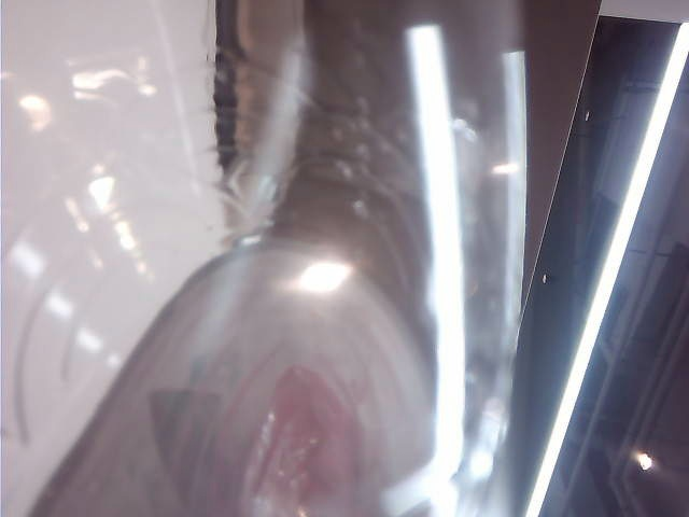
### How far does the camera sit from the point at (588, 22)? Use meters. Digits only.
0.47

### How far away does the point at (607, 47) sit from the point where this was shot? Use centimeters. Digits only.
231

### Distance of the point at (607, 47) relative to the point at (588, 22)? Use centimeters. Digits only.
222

